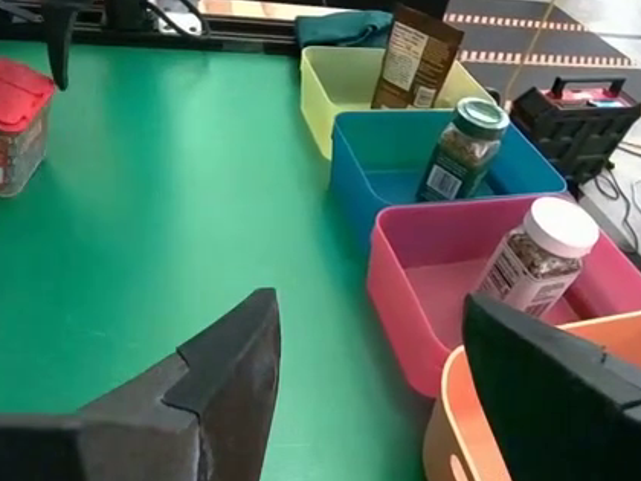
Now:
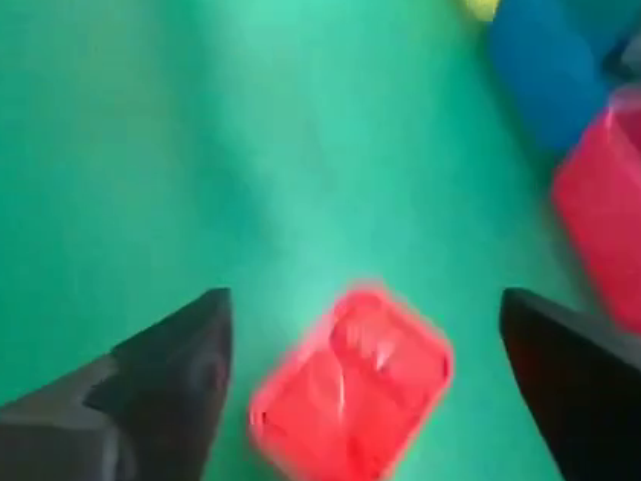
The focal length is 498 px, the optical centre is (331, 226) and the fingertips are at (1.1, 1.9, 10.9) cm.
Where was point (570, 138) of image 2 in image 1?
[373, 247]
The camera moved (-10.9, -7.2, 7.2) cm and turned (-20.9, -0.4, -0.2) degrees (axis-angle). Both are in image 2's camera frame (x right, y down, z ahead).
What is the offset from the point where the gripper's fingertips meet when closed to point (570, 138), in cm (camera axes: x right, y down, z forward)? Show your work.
Same point in image 1: (373, 247)
Lens distortion: small
Corrected for the turn = (373, 247) rotated by (20.9, 0.4, 0.2) degrees = (379, 60)
Parallax in x = 379 - 570 = -191 px
Pixels from centre = 379 - 331 = 48 px
Depth = (focal length * move right - pixels from centre * move ahead) / parallax = (498 * (-10.9) - 48 * 7.2) / (-191) = (-5428.2 - 345.6) / (-191) = -5773.8 / (-191) = 30.2 cm
Right of the camera = (x - centre x) * depth / focal length = (570 - 331) * 30.2 / 498 = 14.5 cm
Down from the camera = (y - centre y) * depth / focal length = (138 - 226) * 30.2 / 498 = -5.3 cm
Offset = (right, down, depth) - fingertips = (14.5, -5.3, 30.2) - (1.1, 1.9, 10.9) = (13.4, -7.2, 19.3) cm
Between the fingers? no
